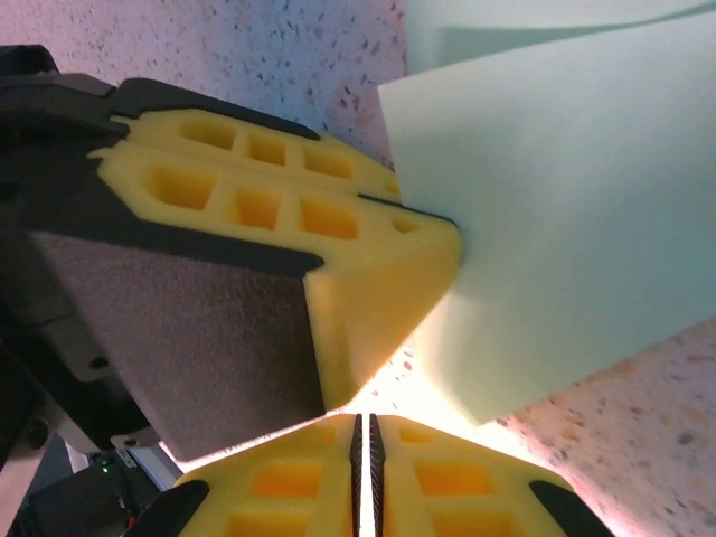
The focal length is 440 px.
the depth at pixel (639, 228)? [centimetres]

7.1

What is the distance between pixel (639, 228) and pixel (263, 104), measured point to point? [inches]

4.1

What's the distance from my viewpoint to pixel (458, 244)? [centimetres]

8.7

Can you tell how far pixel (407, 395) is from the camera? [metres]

0.117

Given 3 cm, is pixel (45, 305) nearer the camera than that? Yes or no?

no

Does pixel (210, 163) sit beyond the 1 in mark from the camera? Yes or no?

yes

